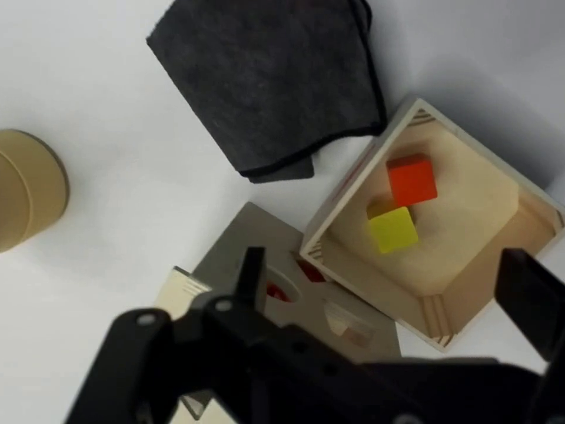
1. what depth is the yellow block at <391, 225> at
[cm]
Roughly 32.6 cm from the viewpoint.
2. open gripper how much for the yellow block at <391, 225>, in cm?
Just about 3.1 cm.
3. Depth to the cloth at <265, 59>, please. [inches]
Its depth is about 11.4 in.
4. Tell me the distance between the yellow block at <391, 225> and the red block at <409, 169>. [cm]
Best guess: 4.7 cm.
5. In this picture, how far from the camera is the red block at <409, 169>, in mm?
302 mm from the camera.
